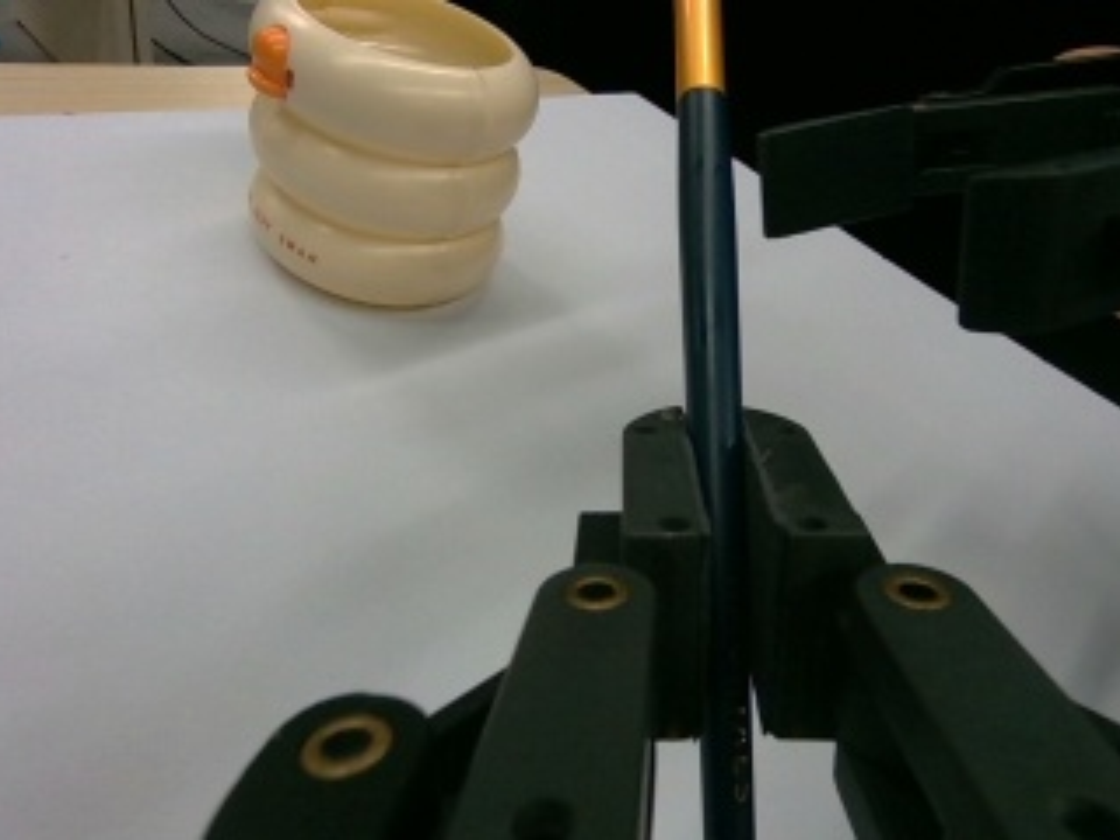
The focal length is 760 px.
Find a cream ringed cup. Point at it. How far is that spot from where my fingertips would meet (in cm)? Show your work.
Where the fingertips would meet: pixel (716, 464), depth: about 11.2 cm
Cream ringed cup: pixel (390, 159), depth: about 26.2 cm
Ahead = object depth - fingertip depth = 26.2 - 11.2 = 15.0 cm
Right of the fingertips: about -9.9 cm
Down from the fingertips: about -9.7 cm
Straight-line distance = sqrt(ahead^2 + right^2 + down^2) = sqrt(15.0^2 + (-9.9)^2 + (-9.7)^2) = 20.4 cm
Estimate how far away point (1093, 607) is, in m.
0.32
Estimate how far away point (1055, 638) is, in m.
0.29
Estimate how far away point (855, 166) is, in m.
0.17
